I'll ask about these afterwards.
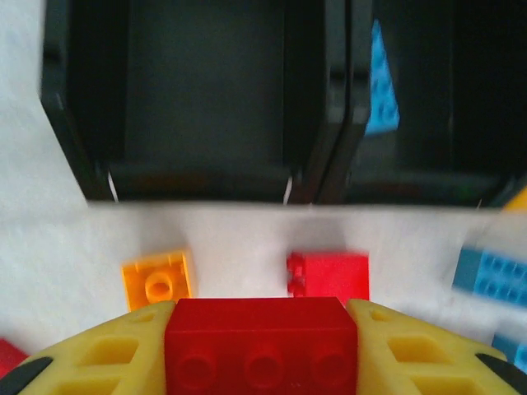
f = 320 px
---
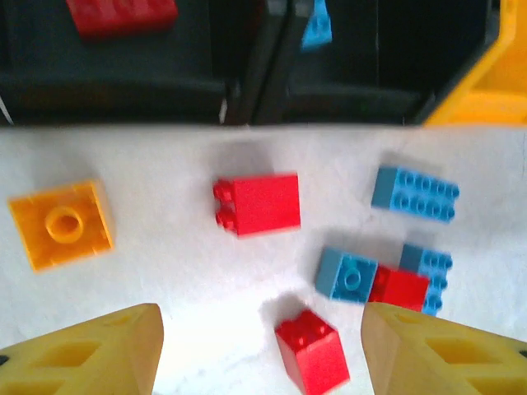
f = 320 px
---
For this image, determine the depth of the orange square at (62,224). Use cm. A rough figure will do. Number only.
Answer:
14
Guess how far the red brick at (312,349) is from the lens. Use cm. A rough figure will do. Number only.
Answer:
20
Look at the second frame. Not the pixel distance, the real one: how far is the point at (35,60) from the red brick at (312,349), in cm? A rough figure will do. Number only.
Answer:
22
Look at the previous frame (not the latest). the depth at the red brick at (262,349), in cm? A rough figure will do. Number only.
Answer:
7
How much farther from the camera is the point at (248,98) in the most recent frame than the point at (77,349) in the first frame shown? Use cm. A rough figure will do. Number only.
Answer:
9
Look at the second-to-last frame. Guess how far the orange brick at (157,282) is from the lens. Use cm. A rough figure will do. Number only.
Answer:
16
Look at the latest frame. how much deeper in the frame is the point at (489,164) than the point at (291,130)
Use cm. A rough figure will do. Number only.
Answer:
8
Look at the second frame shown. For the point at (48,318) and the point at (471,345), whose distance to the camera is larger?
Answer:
point at (48,318)
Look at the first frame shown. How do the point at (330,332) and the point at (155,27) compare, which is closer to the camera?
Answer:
point at (330,332)
